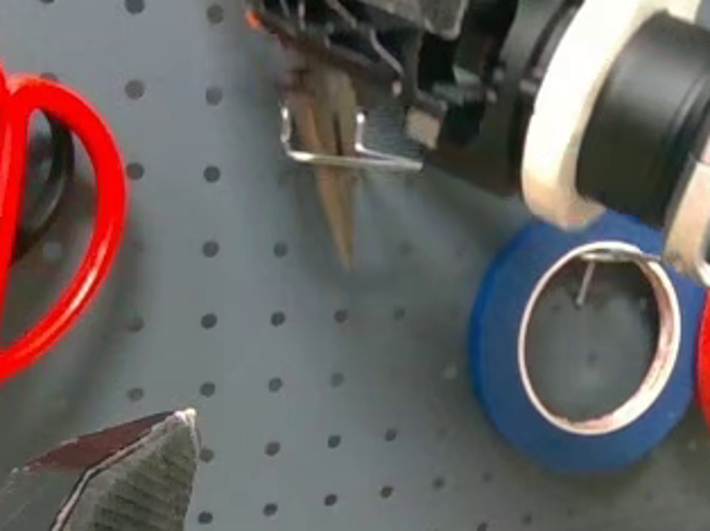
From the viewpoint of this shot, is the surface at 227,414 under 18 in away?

Yep.

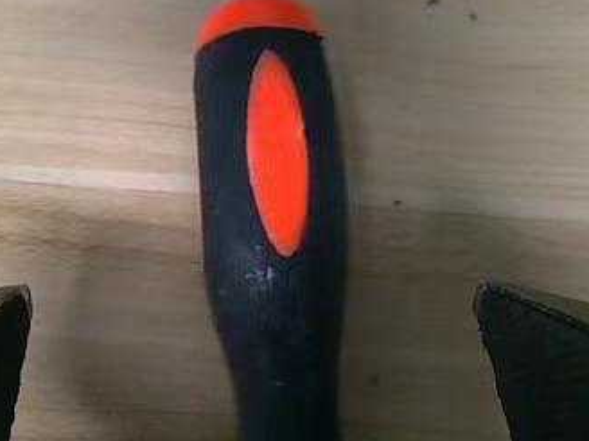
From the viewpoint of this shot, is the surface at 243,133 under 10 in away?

Yep.

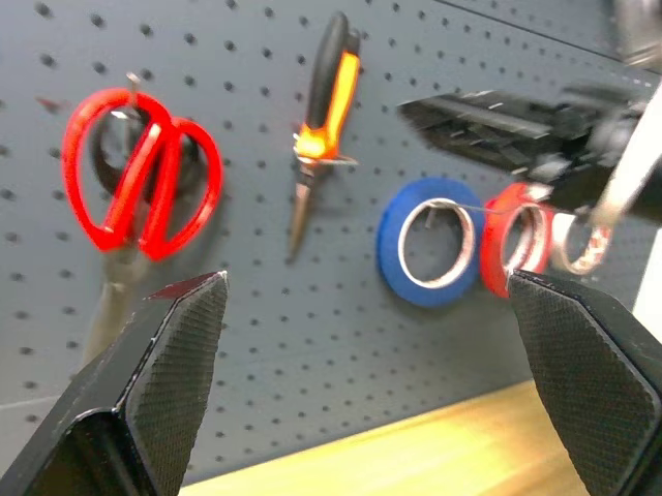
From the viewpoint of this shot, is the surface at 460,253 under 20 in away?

Yep.

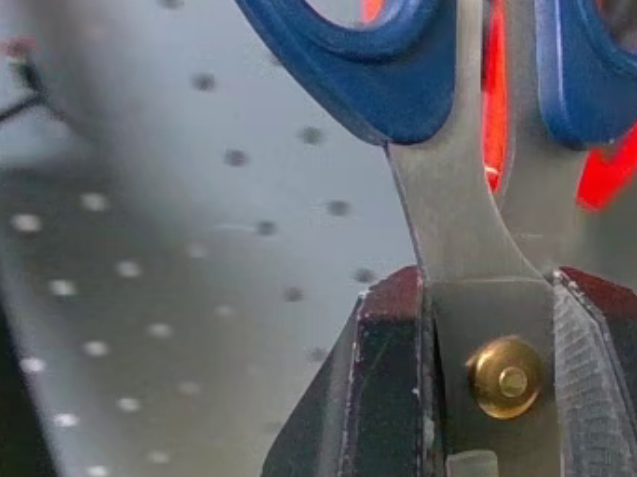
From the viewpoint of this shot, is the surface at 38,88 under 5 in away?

Nope.

